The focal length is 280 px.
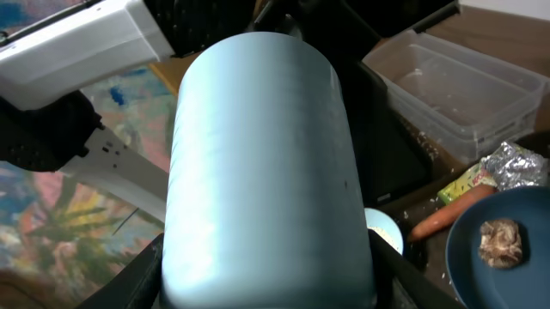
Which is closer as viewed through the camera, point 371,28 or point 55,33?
point 371,28

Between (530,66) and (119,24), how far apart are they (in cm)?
67.2

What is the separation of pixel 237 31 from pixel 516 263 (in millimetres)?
406

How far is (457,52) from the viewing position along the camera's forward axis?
1.679ft

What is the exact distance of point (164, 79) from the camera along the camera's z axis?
2.906 ft

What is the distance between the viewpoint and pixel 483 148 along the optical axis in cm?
41.8

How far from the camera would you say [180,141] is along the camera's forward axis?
8.5 centimetres

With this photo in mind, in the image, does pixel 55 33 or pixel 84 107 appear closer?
pixel 55 33

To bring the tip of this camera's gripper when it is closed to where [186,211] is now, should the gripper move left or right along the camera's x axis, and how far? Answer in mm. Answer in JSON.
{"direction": "left", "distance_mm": 21}

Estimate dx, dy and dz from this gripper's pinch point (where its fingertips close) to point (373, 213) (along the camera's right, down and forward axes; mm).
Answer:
(157, 59, 336)

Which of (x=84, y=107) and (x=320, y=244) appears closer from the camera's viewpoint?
(x=320, y=244)

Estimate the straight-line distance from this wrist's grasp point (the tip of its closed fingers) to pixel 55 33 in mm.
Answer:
254

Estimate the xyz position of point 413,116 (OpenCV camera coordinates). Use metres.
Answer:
(0.268, -0.069, 0.525)

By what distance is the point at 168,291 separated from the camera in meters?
0.065

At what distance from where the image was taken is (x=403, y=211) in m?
0.451

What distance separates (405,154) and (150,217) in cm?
114.8

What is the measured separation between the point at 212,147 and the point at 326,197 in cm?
3.3

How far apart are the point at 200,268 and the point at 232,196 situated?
17 millimetres

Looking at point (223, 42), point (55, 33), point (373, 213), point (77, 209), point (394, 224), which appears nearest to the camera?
point (223, 42)

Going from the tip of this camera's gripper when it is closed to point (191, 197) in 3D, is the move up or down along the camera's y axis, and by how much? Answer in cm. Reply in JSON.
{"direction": "up", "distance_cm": 2.3}

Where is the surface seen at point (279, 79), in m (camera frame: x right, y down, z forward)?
(0.002, -0.022, 0.083)

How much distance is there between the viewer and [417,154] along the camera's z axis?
1.626 ft

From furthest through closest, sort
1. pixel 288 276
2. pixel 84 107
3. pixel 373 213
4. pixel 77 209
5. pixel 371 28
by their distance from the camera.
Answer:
pixel 77 209 > pixel 373 213 > pixel 84 107 > pixel 371 28 > pixel 288 276

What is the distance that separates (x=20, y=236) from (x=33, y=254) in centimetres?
11.4

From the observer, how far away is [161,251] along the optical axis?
2.92 inches

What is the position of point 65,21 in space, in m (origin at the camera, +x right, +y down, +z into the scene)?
(-0.169, -0.108, 0.226)

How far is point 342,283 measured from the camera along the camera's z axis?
0.203ft
